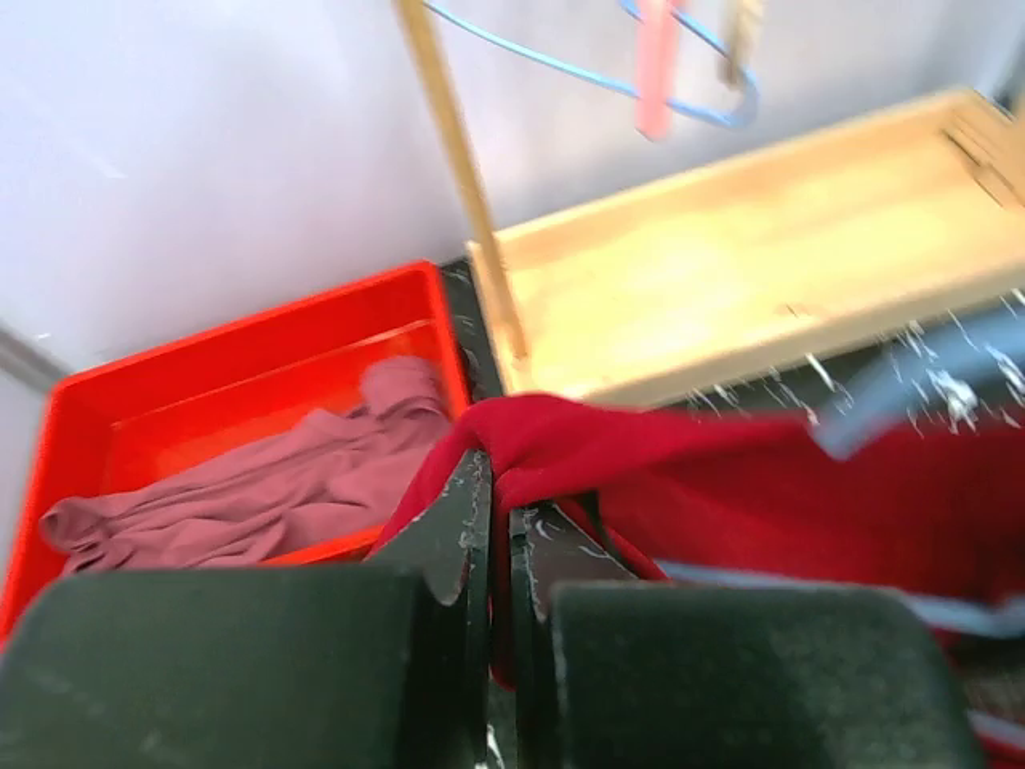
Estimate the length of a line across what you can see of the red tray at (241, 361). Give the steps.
Real span: about 44.0 cm
Edge pixels: (21, 515), (445, 307)
Span in the image = sqrt((445 - 21)^2 + (515 - 307)^2) = 472 px
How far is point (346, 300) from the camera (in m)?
0.654
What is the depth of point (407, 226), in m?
0.696
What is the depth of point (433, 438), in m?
0.605
